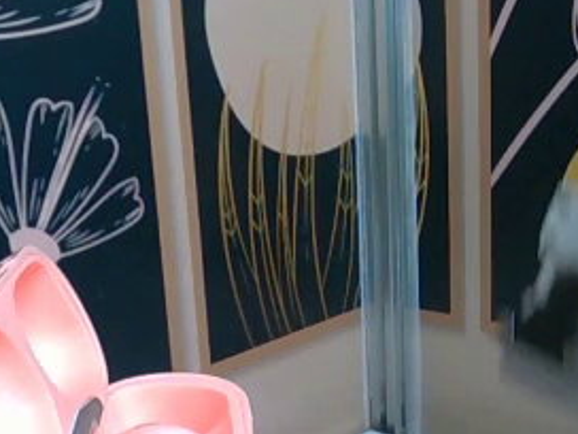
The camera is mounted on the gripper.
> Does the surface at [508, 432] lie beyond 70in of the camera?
no
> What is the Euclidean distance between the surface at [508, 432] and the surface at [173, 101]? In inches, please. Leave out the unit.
17.7
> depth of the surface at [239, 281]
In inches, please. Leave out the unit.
29.0
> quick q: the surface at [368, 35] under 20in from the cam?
no
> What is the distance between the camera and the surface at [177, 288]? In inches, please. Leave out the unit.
26.9
